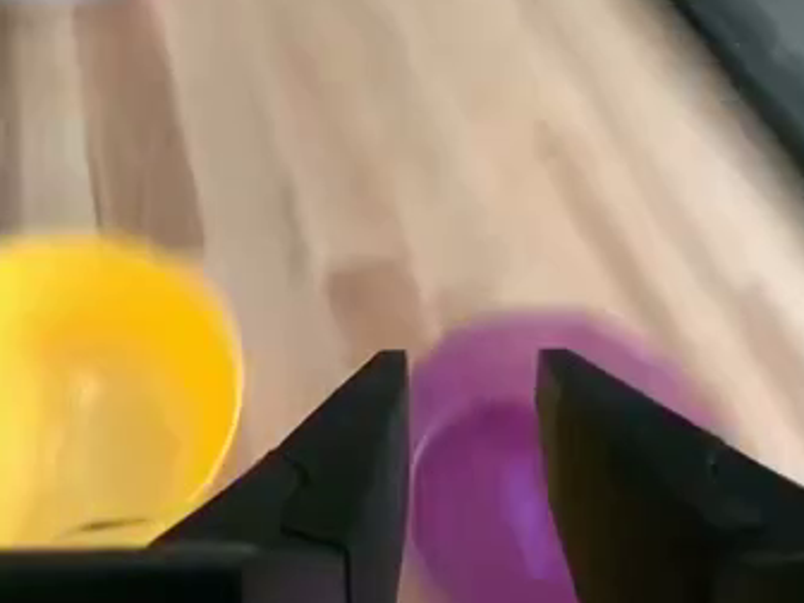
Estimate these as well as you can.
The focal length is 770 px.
Left or right: which direction should I push the yellow bowl at (x=29, y=400) to close its gap with the photo's centre line?
=> right
Which side of centre would the yellow bowl at (x=29, y=400) appear on in a copy of this photo wrongly mirrored left-to-right once, right or left?
=> right
